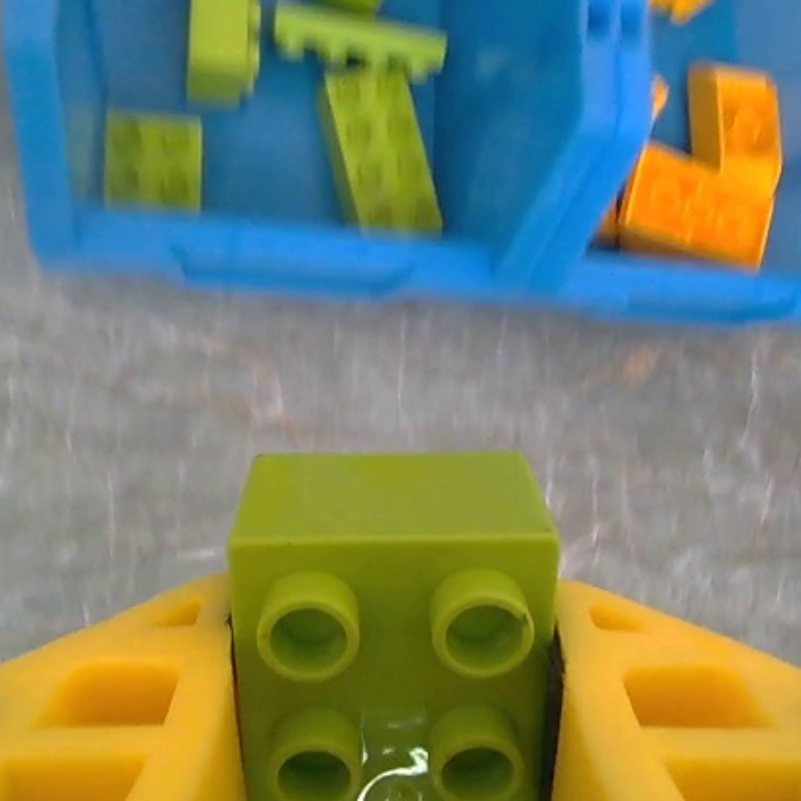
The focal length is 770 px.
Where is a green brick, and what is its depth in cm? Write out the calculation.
Pixel: (338, 36)
Edges: (276, 27), (444, 60)
Size in pixels = sqrt((444 - 276)^2 + (60 - 27)^2) = 171 px
Physical size: about 6.2 cm
Distance = focal length * physical size / size in pixels = 770 * 6.2 / 171 = 27.9 cm
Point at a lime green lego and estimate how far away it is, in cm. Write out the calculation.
Pixel: (393, 580)
Edges: (232, 629), (552, 629)
Size in pixels = 552 - 232 = 320 px
Physical size: about 3.2 cm
Distance = focal length * physical size / size in pixels = 770 * 3.2 / 320 = 7.7 cm
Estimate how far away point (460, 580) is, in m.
0.075
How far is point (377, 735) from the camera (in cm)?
8.0
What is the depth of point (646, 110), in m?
0.211
